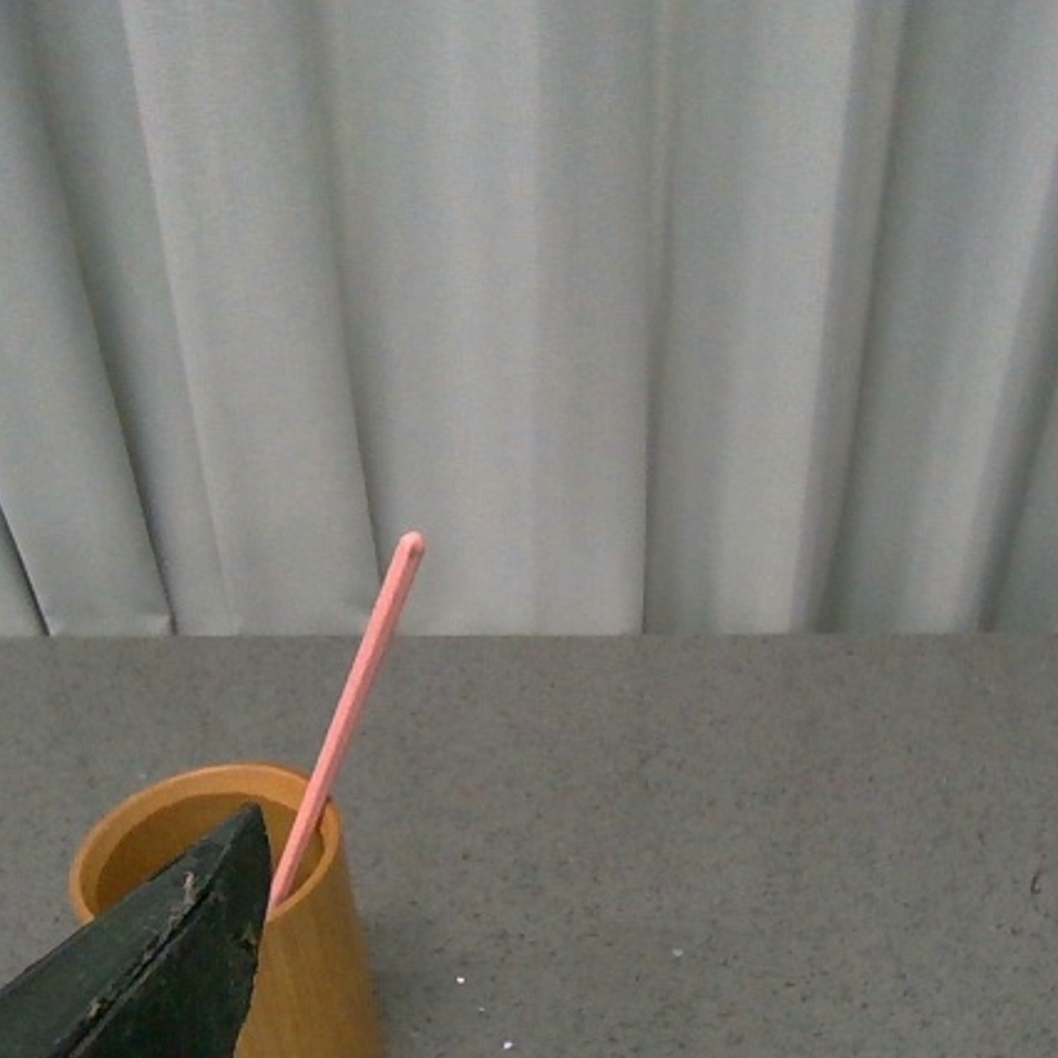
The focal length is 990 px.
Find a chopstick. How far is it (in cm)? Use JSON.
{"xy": [356, 704], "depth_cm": 31.1}
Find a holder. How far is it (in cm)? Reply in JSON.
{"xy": [291, 997], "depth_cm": 30.3}
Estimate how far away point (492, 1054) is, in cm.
39.0
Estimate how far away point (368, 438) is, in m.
0.608
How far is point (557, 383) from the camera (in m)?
0.566
